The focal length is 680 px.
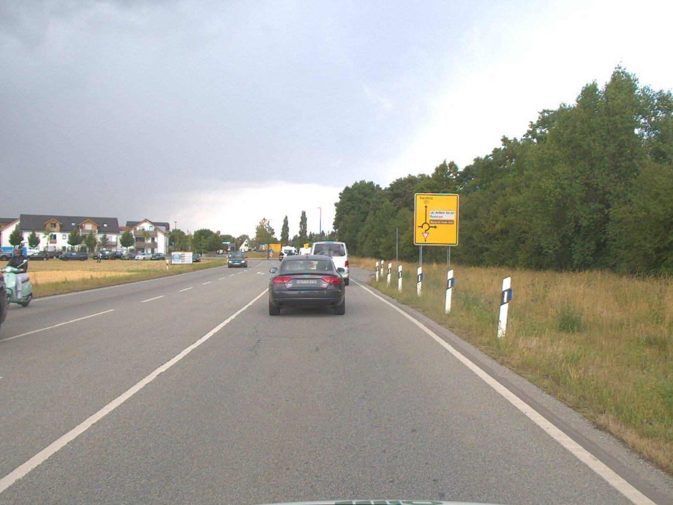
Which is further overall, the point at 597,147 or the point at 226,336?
the point at 597,147

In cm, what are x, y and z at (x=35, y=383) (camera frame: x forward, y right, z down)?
(810, -354, 147)

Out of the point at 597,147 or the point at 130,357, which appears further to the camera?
the point at 597,147

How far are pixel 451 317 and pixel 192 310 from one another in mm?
7051

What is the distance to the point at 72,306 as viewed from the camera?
65.1 ft

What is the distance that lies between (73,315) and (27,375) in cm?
868

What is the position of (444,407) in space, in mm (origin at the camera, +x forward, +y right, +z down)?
(6697, 1071, 1461)

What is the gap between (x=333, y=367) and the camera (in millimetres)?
8993

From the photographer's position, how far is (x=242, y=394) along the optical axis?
732 centimetres

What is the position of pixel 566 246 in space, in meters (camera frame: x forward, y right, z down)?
(37.06, 12.64, -0.32)

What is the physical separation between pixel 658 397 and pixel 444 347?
5.00 metres

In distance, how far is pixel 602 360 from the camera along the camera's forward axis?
9640 mm

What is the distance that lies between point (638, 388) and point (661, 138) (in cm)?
2973

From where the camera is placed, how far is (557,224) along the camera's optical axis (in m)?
35.6

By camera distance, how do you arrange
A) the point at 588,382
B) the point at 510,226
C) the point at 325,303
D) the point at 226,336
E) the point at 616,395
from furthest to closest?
1. the point at 510,226
2. the point at 325,303
3. the point at 226,336
4. the point at 588,382
5. the point at 616,395

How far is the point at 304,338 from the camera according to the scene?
1207 centimetres

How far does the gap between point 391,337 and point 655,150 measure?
25.6 metres

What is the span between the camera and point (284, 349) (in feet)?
34.7

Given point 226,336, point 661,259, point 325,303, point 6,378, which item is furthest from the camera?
point 661,259

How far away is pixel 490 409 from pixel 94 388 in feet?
14.3

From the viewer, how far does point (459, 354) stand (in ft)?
33.3

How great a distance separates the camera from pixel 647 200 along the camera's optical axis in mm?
25243

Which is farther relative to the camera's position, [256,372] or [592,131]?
[592,131]
